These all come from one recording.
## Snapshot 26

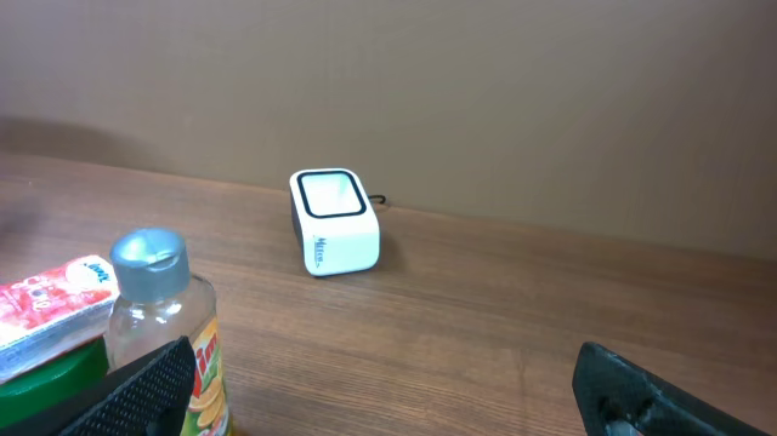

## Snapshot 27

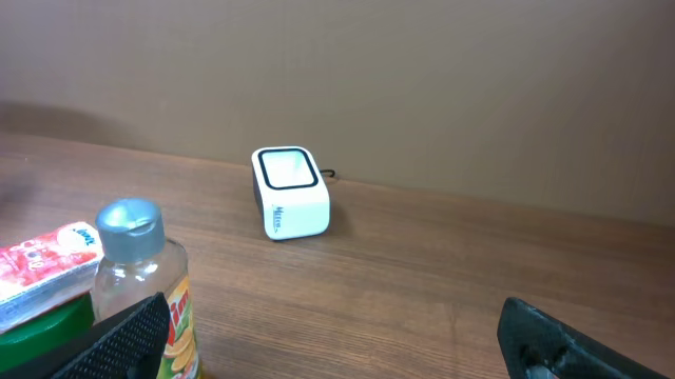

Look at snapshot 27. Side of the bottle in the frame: left.
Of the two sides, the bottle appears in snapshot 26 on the left.
